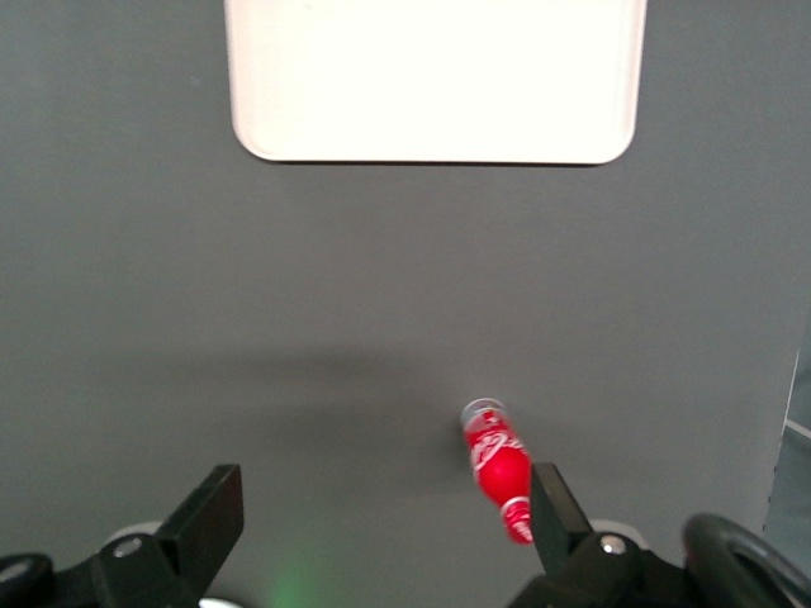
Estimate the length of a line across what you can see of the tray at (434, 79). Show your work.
Physical size ≈ 38.2 cm
Edge pixels: (229, 82), (639, 82)
Apparent size = 639 − 229 = 410 px
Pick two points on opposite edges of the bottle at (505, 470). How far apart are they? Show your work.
Physical size ≈ 5.0 cm
Edge pixels: (477, 484), (528, 459)
Apparent size = √((528 − 477)² + (484 − 459)²) = 57 px
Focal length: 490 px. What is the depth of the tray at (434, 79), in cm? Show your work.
Distance from the camera = focal length × physical size / apparent size = 490 × 38.2 / 410 = 45.7 cm
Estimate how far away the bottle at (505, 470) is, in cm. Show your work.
Distance from the camera = focal length × physical size / apparent size = 490 × 5.0 / 57 = 43.0 cm
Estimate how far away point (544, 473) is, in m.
0.128
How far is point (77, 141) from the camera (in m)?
0.449
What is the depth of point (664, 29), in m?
0.451
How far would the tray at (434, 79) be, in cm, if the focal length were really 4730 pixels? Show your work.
Distance from the camera = focal length × physical size / apparent size = 4730 × 38.2 / 410 = 440.7 cm
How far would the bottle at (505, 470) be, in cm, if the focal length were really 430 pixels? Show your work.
Distance from the camera = focal length × physical size / apparent size = 430 × 5.0 / 57 = 37.7 cm
